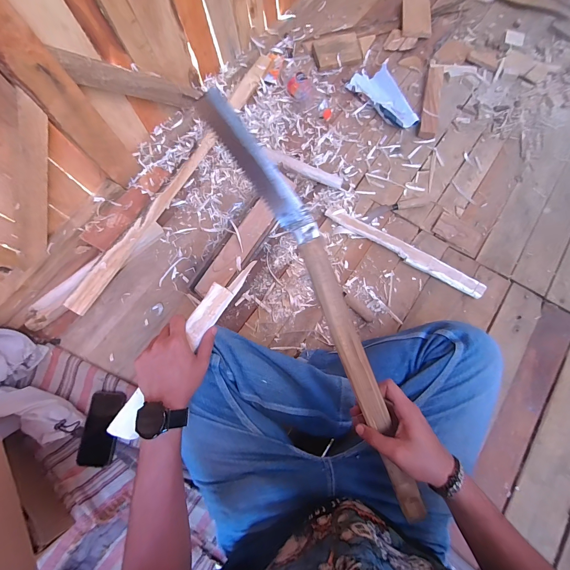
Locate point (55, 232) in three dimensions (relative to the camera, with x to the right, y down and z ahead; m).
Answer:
(-0.578, -0.132, 0.743)

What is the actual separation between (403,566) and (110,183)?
0.966m

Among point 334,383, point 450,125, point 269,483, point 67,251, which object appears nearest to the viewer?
point 269,483

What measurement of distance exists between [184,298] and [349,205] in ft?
1.671

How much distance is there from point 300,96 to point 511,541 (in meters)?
1.100

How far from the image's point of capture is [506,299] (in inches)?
28.94

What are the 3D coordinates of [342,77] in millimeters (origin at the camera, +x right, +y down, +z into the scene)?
(189, -682, 970)

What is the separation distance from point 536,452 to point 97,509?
934mm

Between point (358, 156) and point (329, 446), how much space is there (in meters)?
0.775

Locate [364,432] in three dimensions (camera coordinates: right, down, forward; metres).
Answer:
(0.106, 0.195, 0.390)

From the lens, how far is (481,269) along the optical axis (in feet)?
2.511

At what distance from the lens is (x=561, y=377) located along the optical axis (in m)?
0.687

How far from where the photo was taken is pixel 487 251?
775mm

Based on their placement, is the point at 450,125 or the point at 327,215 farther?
the point at 450,125

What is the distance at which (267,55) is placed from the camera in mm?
975

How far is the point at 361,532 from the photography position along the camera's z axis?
341 mm

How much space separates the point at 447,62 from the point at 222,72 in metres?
0.728

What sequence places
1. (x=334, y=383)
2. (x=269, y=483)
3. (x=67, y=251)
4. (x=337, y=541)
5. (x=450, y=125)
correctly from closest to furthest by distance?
1. (x=337, y=541)
2. (x=269, y=483)
3. (x=334, y=383)
4. (x=67, y=251)
5. (x=450, y=125)

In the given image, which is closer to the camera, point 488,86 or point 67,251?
point 67,251

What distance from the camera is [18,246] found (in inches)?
27.70

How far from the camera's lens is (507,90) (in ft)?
3.072

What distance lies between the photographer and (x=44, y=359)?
2.255 feet

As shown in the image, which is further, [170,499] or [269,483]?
[269,483]
